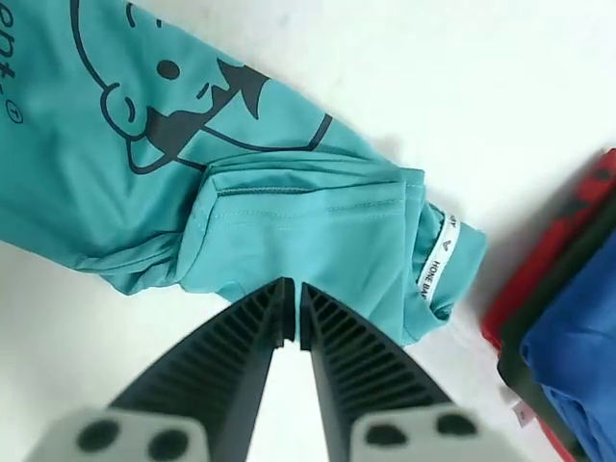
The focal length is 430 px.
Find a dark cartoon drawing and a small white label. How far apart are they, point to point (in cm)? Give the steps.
Dark cartoon drawing: at (165, 105), depth ≈ 21.9 cm
Small white label: at (442, 255), depth ≈ 23.8 cm
Difference across the image ≈ 16.4 cm
Depth difference = 23.8 − 21.9 = 1.9 cm
Total distance = √(difference across the image² + depth difference²) = √(16.4² + 1.9²) = 16.5 cm
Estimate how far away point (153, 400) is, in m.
0.082
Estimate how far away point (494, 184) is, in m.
0.256
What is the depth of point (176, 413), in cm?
8.0
